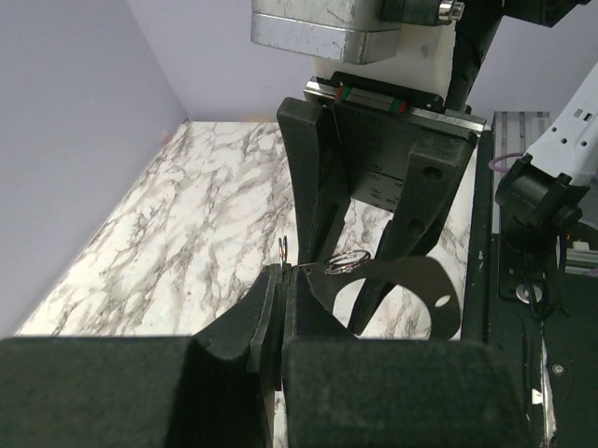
Q1. Which of these is closer to the viewer: point (488, 95) or point (524, 293)?
A1. point (524, 293)

Q2. How much further away from here is point (177, 32) than point (11, 212)?
A2. 17.4 centimeters

Q3. How much distance separates the camera from point (521, 139)?
A3. 65.8 centimeters

Q4. Let me know the depth of point (60, 77).
A4. 66.0 centimeters

Q5. Q: distance between point (488, 95) and point (60, 77)?
A5. 79.4 centimeters

Q6. What's the straight distance from point (11, 212) over to point (524, 293)?
A6. 80.8 centimeters

Q7. What's the z-distance of point (418, 203) from the camera?
A7. 15.7 centimeters

